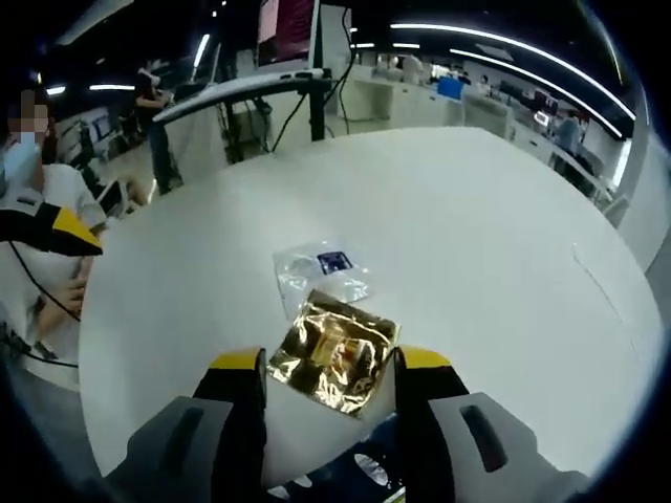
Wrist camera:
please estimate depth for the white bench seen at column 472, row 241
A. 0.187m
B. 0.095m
A
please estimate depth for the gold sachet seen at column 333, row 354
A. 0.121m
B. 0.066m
A
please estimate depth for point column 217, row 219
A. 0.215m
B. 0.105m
A
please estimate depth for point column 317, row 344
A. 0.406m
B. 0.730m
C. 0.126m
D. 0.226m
C
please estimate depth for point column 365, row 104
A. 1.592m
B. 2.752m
B
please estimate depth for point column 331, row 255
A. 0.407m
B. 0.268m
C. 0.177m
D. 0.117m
C
